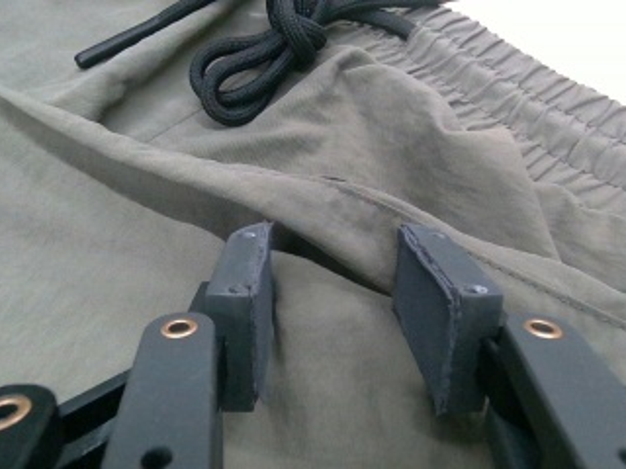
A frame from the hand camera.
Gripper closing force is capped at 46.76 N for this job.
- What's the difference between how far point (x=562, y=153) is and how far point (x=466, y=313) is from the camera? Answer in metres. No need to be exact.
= 0.09
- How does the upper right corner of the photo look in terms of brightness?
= Very bright, almost pure white
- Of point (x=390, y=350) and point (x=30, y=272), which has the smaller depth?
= point (x=390, y=350)
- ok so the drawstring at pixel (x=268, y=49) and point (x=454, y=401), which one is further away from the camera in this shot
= drawstring at pixel (x=268, y=49)
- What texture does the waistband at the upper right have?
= Gathered and ruffled
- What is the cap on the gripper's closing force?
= 46.76 N
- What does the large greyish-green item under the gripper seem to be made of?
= Fabric
